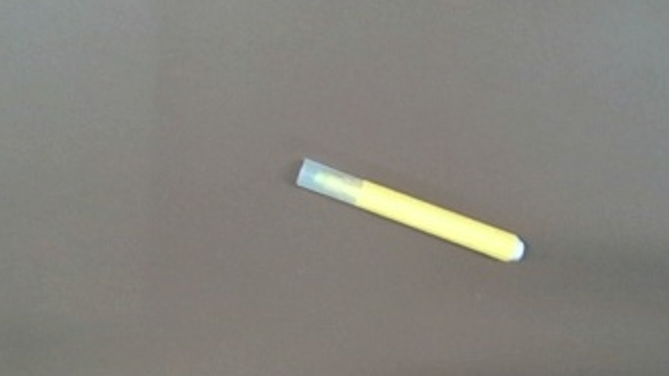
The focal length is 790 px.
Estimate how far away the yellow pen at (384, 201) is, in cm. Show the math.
Physical size ≈ 13.4 cm
Edge pixels: (299, 170), (523, 253)
Apparent size = √((523 - 299)² + (253 - 170)²) = 239 px
Depth = focal length × physical size / apparent size = 790 × 13.4 / 239 = 44.3 cm
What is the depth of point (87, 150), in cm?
44.0
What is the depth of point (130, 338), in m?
0.467
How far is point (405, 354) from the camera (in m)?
0.463
